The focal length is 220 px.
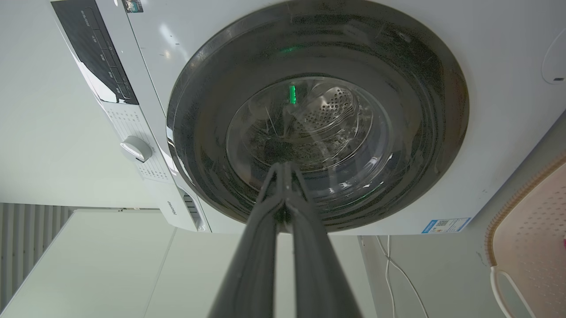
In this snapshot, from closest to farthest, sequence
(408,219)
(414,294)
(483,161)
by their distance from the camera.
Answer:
1. (483,161)
2. (408,219)
3. (414,294)

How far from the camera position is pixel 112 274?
118.8 centimetres

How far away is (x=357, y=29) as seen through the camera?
0.804 feet

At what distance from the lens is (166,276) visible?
46.87 inches

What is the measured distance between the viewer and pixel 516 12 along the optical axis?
0.873 feet

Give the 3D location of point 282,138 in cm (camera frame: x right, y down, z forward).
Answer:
(0.1, -3.7, 45.7)

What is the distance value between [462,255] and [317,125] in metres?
0.638

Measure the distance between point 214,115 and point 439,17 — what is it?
33.2 cm

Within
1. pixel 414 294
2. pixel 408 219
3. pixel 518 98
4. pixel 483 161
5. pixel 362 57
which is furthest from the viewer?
pixel 414 294

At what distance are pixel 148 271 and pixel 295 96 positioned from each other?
135.8 cm

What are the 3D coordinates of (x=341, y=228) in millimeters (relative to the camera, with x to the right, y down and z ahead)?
(144, 177, 530)

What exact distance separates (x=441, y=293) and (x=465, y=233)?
0.277 metres

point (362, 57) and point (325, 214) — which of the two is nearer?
point (362, 57)

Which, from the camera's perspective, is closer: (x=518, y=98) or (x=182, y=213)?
(x=518, y=98)

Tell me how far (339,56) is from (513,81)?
29.7 cm

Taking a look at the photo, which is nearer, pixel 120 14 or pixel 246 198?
pixel 120 14

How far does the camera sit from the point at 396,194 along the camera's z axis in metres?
0.452

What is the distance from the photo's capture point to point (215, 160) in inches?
15.95

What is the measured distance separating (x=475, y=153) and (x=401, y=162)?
0.541 feet

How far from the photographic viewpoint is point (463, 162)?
437 mm

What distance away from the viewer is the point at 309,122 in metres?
0.433

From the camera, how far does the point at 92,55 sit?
1.111 feet

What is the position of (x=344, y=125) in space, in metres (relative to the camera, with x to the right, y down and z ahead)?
(0.123, -0.061, 0.436)
